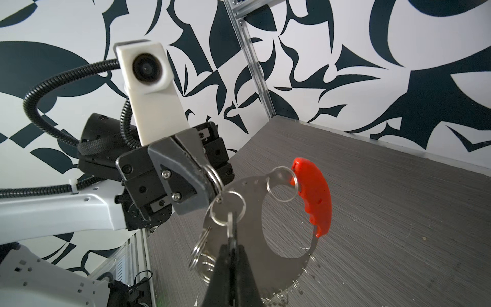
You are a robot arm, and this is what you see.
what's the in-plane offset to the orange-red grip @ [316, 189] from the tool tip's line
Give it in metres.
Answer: 0.067 meters right and 0.002 meters up to line up with the orange-red grip @ [316, 189].
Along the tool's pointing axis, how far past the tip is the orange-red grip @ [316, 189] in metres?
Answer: 0.050 meters or so.
